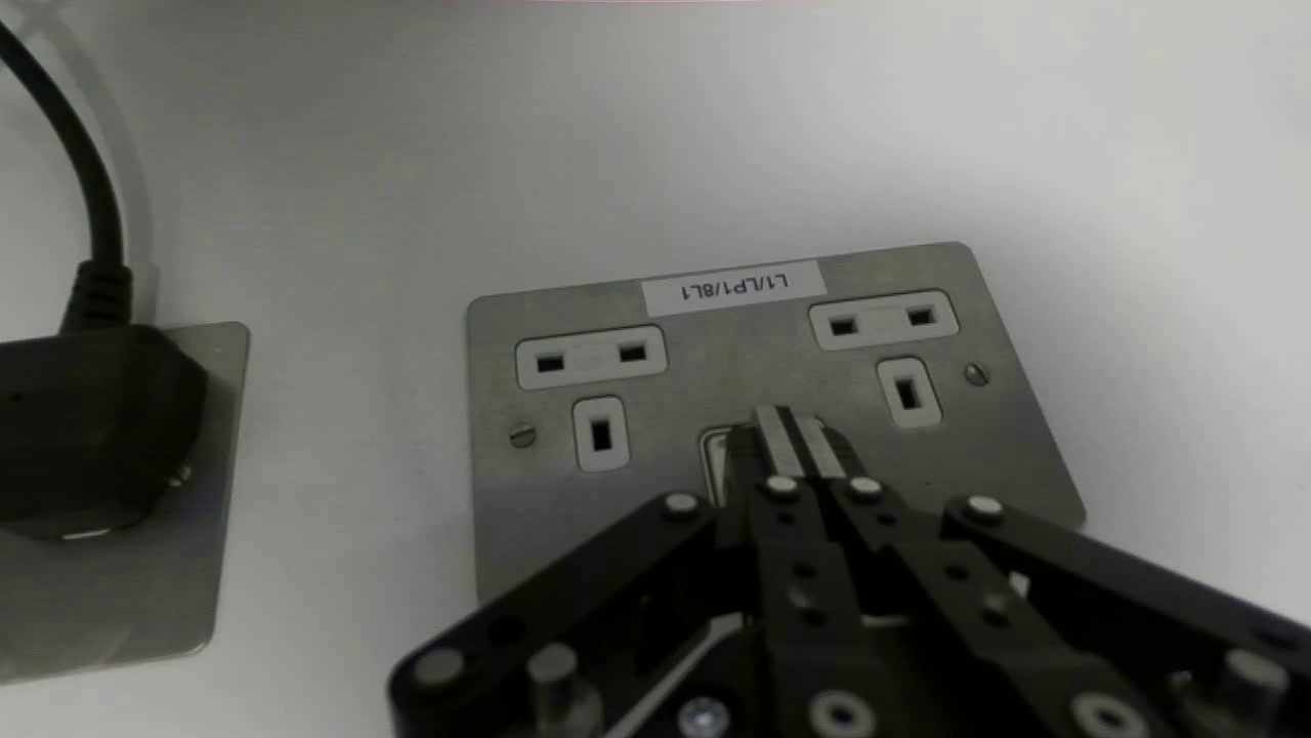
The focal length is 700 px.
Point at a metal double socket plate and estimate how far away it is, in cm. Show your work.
Position in the image: (727, 373)
Edge pixels: (470, 451), (1029, 382)
Size in the image = sqrt((1029 - 470)^2 + (451 - 382)^2) = 563 px
True size: about 14.8 cm
Distance from the camera = focal length * true size / size in the image = 700 * 14.8 / 563 = 18.4 cm
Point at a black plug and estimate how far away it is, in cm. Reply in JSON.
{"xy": [97, 431], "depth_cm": 15.2}
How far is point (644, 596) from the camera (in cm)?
10.4
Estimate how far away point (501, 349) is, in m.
0.191
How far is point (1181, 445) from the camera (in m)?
0.179
